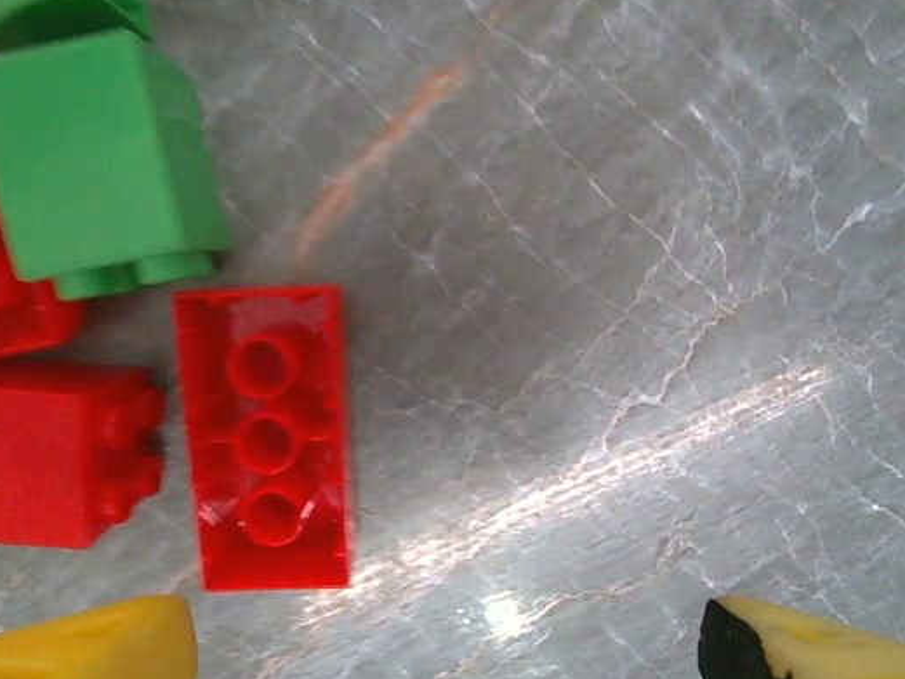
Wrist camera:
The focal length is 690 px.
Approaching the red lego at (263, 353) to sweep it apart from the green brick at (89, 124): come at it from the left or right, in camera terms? Left
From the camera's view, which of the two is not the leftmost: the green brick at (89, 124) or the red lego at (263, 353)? The red lego
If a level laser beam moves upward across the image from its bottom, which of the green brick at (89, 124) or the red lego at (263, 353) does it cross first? The red lego
